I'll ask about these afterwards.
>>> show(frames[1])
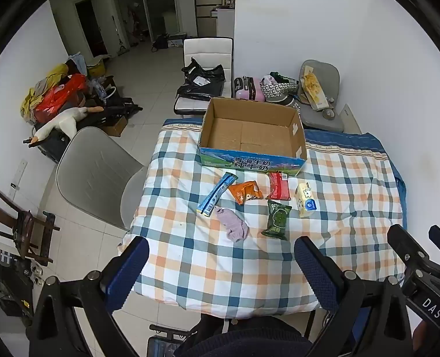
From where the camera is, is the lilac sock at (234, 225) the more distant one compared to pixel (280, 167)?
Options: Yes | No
No
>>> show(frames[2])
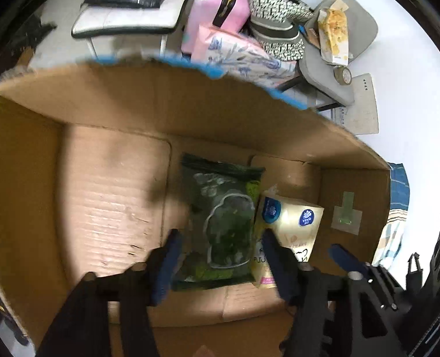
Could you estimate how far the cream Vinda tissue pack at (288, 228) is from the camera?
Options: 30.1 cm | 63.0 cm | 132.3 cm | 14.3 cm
14.3 cm
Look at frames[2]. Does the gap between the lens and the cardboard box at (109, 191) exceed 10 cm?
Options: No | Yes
Yes
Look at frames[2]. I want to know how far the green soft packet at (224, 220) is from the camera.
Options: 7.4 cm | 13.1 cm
13.1 cm
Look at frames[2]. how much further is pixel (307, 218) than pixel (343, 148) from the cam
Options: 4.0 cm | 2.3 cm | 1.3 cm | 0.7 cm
4.0 cm
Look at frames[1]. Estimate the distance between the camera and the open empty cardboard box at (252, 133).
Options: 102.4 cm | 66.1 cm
66.1 cm
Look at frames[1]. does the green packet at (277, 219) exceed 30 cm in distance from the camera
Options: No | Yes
Yes
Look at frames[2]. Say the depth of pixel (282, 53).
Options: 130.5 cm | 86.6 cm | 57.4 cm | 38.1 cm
57.4 cm
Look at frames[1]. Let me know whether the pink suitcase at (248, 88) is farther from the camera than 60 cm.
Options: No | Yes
Yes
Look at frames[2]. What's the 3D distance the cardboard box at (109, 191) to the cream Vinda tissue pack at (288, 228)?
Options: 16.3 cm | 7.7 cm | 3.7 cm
16.3 cm
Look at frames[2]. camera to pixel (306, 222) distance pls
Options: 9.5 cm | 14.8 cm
14.8 cm
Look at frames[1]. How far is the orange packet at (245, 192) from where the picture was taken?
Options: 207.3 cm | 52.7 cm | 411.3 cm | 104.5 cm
52.7 cm
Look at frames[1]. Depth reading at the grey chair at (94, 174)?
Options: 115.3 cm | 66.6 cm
66.6 cm
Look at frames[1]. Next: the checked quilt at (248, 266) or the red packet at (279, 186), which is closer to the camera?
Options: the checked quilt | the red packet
the checked quilt
